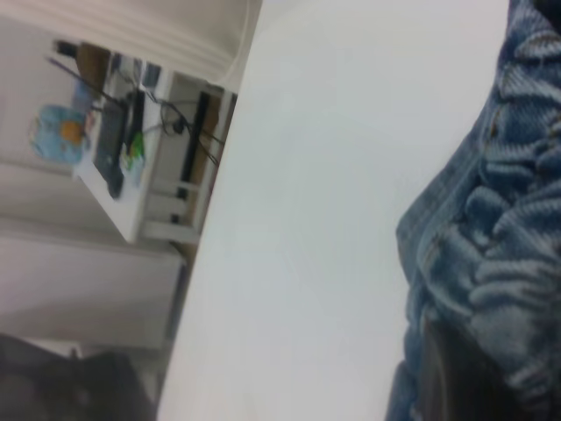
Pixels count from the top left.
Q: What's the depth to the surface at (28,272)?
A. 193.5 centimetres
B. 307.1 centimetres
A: B.
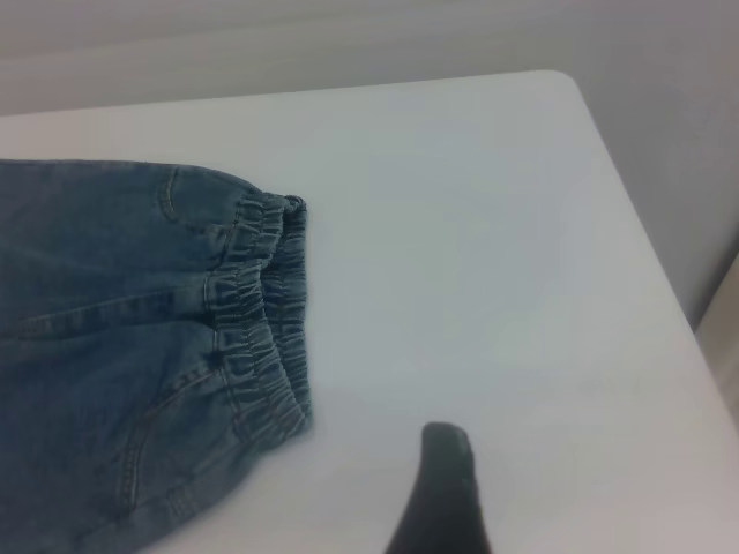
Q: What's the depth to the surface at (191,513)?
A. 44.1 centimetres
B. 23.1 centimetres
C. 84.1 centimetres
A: A.
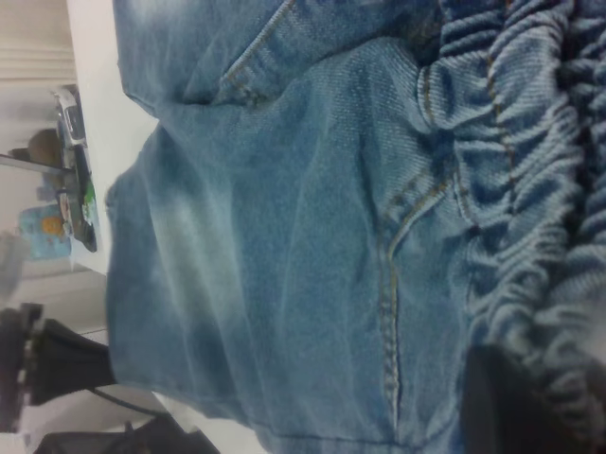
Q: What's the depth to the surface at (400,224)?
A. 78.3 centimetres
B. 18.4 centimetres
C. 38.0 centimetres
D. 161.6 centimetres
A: B.
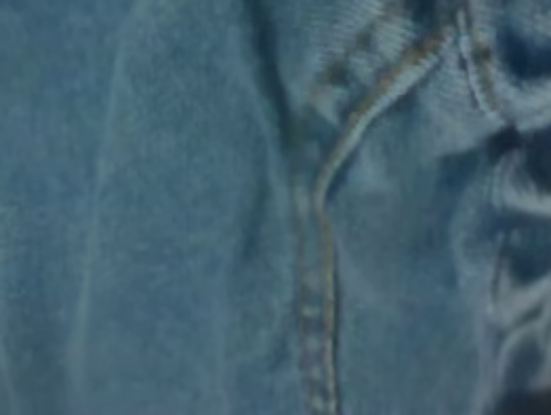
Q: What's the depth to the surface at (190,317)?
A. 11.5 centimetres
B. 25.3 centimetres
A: B.
